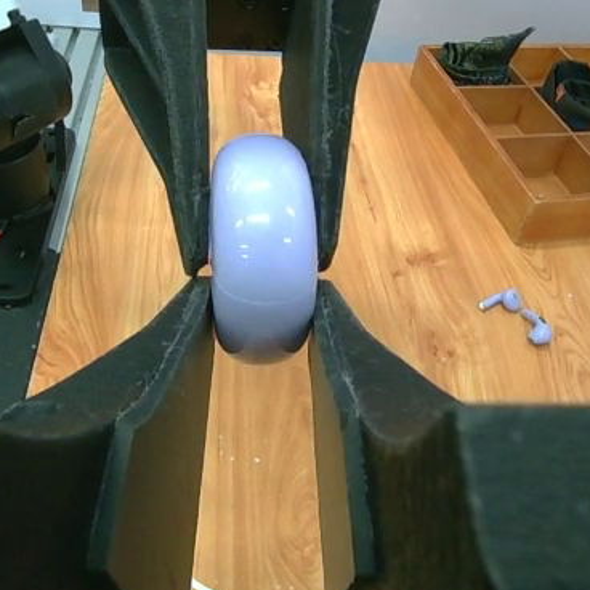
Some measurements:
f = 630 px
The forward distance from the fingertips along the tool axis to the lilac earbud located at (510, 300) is 17.3 centimeters.
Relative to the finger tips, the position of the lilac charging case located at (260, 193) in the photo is higher.
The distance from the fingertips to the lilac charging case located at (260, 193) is 3.7 centimeters.
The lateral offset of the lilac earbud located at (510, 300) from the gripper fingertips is 17.3 centimeters to the right.
